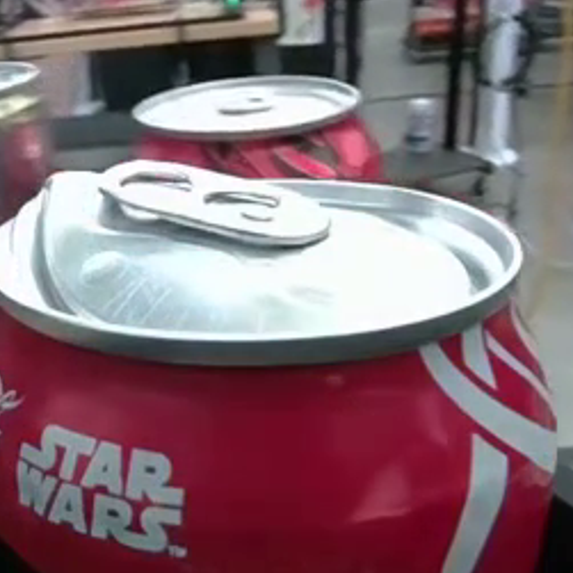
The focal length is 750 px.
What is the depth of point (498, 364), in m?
0.07
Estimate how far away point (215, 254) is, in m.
0.07
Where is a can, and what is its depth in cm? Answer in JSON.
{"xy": [270, 446], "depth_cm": 6.4}
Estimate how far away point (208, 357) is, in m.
0.06
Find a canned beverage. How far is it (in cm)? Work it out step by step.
Position in the image: (249, 126)
Endpoints: (137, 121), (365, 130)
Span in the image = √((365 - 137)² + (130 - 121)²) = 228 px
Actual span ≈ 5.3 cm
Depth = focal length × actual span / span in the image = 750 × 5.3 / 228 = 17.4 cm
